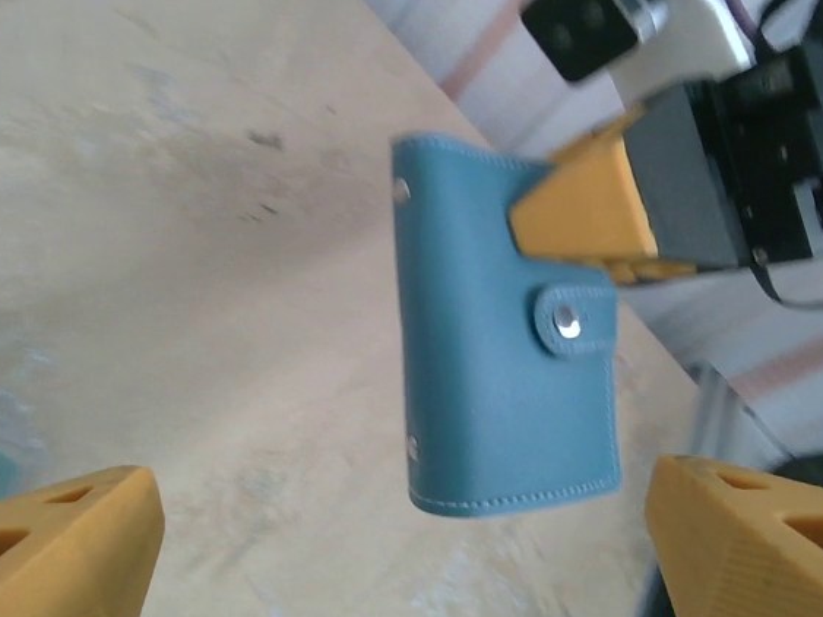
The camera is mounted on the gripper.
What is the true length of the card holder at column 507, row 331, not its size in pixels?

4.0 inches

